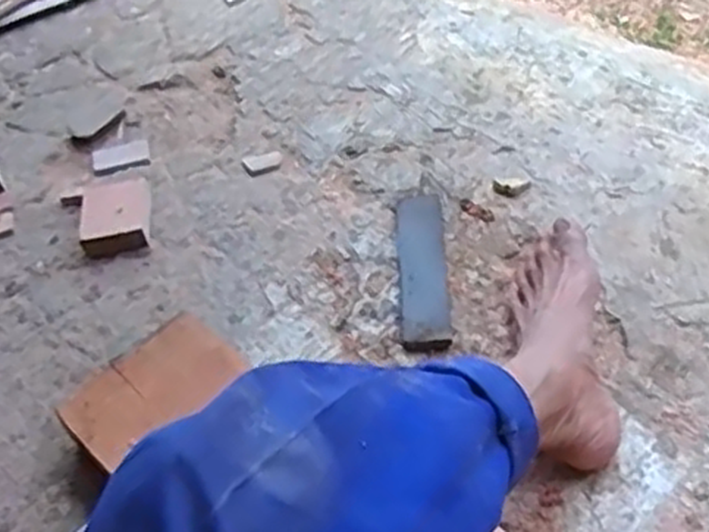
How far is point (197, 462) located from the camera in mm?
430

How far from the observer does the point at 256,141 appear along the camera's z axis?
1094mm

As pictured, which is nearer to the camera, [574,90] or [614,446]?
[614,446]

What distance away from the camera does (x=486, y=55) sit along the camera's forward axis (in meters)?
1.135

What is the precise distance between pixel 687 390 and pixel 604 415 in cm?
11.2

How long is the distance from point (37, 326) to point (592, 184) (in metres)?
0.623

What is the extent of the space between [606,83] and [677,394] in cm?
44.5

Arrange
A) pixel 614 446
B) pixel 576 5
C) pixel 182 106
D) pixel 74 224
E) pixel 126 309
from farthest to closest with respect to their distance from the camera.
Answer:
1. pixel 576 5
2. pixel 182 106
3. pixel 74 224
4. pixel 126 309
5. pixel 614 446

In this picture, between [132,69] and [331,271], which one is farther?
[132,69]

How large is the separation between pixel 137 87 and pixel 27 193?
217mm

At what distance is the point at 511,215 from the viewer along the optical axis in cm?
95.1

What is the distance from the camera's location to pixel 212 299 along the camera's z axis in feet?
3.047

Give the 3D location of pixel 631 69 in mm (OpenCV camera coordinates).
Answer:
(350, -247, 1081)

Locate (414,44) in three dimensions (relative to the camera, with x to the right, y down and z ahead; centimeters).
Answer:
(8.1, -29.5, 115.6)

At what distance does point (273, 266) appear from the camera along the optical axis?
953 millimetres

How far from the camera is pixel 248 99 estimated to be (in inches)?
44.92

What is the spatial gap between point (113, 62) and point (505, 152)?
0.576 meters

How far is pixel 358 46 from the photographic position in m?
1.176

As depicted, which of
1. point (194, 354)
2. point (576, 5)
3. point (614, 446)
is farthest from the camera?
point (576, 5)

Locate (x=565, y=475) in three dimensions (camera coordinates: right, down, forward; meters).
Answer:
(0.186, 0.184, 0.757)

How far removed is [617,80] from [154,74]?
616 mm

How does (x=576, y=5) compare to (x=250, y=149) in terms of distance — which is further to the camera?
(x=576, y=5)

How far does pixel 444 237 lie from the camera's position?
0.942 m
